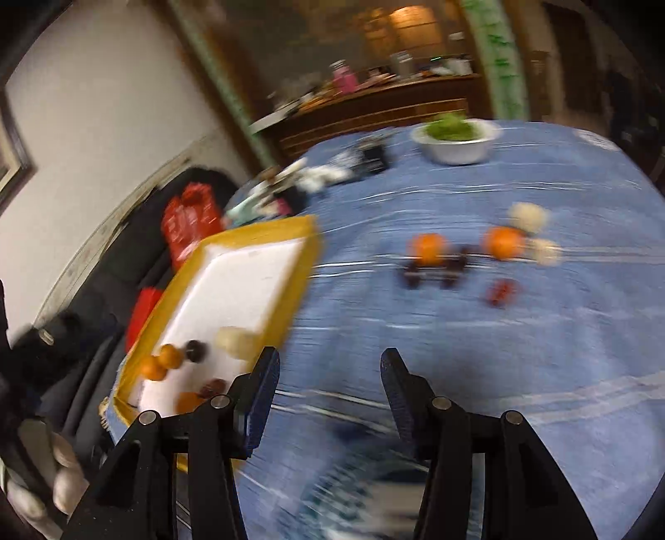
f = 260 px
Say the depth of the dark plum at pixel (195, 351). ~26.6 cm
